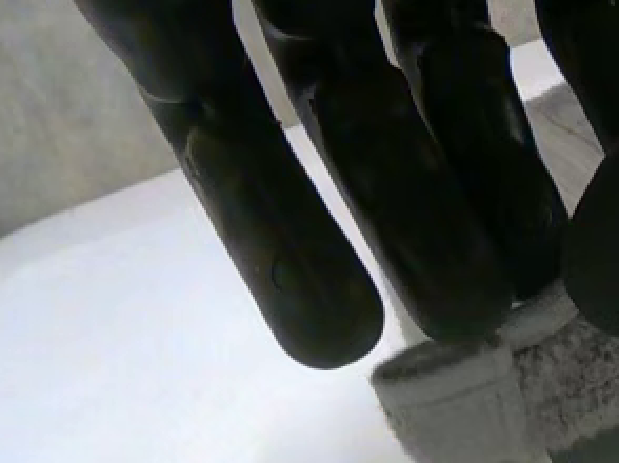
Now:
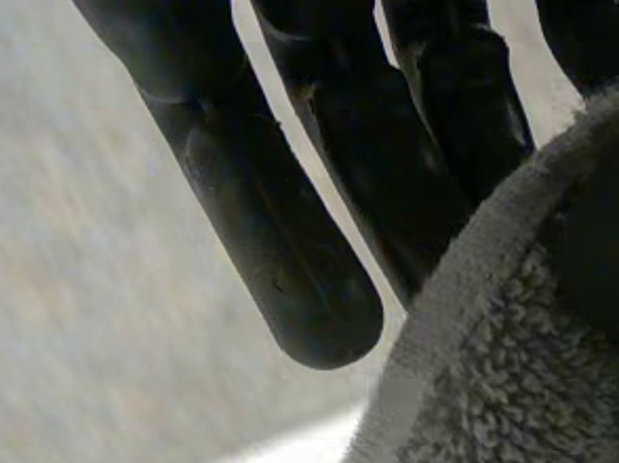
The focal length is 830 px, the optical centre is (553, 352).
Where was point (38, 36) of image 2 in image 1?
out of view
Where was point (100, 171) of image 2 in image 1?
out of view
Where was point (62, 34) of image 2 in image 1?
out of view
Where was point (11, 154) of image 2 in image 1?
out of view
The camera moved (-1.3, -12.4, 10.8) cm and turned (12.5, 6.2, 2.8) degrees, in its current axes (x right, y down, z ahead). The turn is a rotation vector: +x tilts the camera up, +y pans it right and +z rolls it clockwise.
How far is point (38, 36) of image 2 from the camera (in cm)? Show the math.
Match in image 1: out of view, so can't triangulate
Depth ≈ 48.8 cm
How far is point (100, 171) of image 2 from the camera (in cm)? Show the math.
Match in image 1: out of view, so can't triangulate
Depth ≈ 51.6 cm
